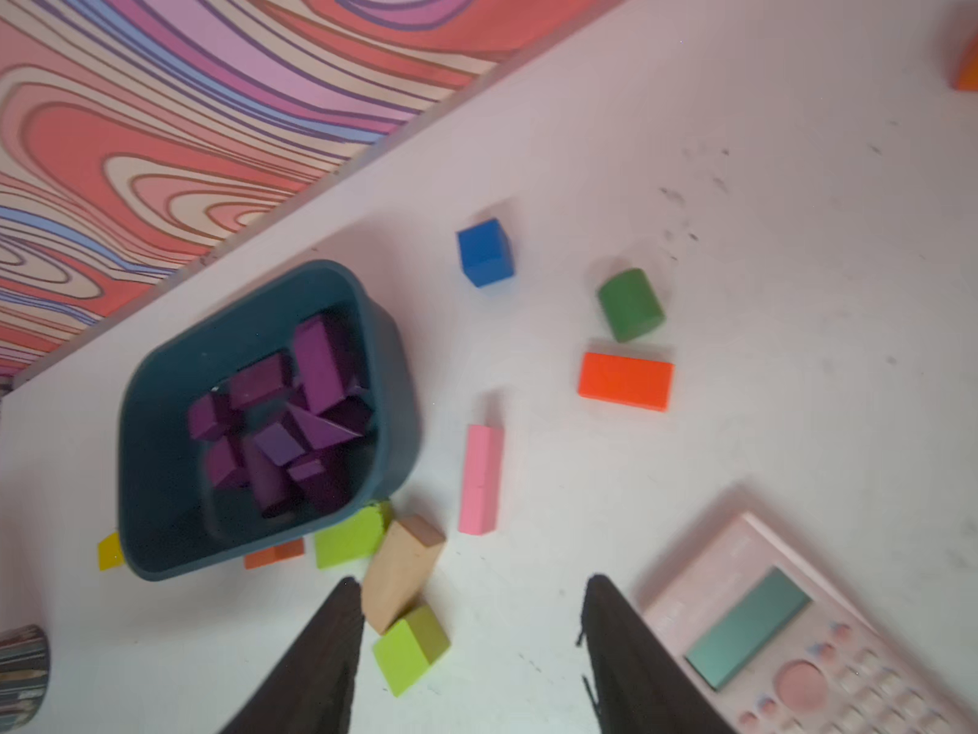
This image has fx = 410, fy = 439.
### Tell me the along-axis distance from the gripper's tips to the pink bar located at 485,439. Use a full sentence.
The forward offset of the pink bar located at 485,439 from the gripper's fingertips along the approach axis is 14.6 centimetres.

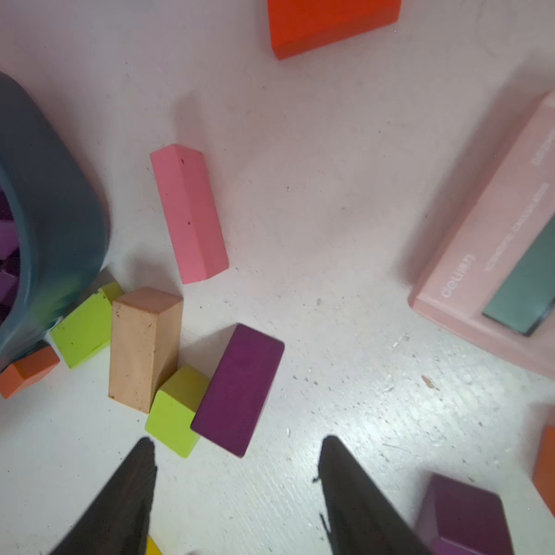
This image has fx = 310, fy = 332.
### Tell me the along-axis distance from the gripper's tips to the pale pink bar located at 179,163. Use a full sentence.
The forward offset of the pale pink bar located at 179,163 from the gripper's fingertips along the approach axis is 8.7 centimetres.

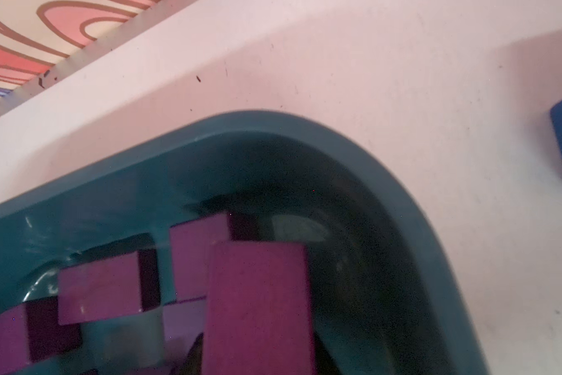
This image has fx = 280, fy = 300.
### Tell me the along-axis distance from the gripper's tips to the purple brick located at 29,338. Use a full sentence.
The forward offset of the purple brick located at 29,338 from the gripper's fingertips along the approach axis is 3.6 centimetres.

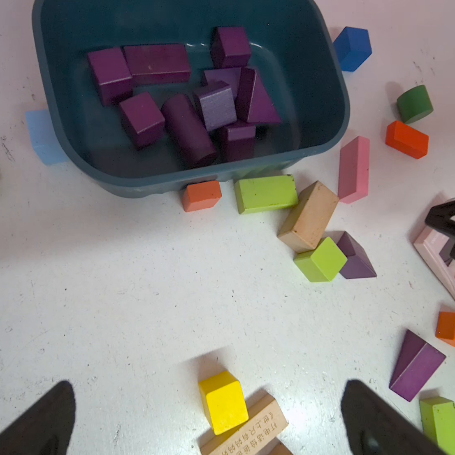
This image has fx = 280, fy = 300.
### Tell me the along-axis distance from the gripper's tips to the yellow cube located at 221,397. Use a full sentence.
The forward offset of the yellow cube located at 221,397 from the gripper's fingertips along the approach axis is 7.7 centimetres.

